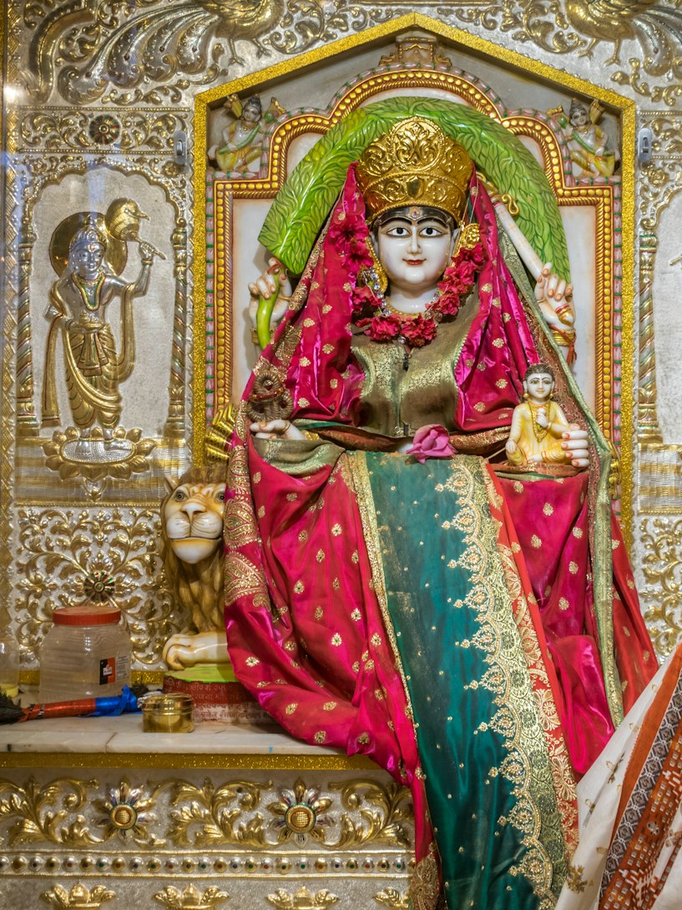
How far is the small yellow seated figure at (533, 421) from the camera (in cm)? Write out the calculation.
Endpoints: (540, 363), (536, 466)
Physical span ≈ 36.3 cm
Apparent span = √((540 − 536)² + (466 − 363)²) = 103 px
Focal length ≈ 1310 px
Depth = focal length × physical span / apparent span = 1310 × 36.3 / 103 = 461.7 cm
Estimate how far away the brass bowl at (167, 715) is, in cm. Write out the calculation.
Endpoints: (141, 712), (192, 712)
Physical span ≈ 15.8 cm
Apparent span = 192 − 141 = 51 px
Depth = focal length × physical span / apparent span = 1310 × 15.8 / 51 = 405.8 cm
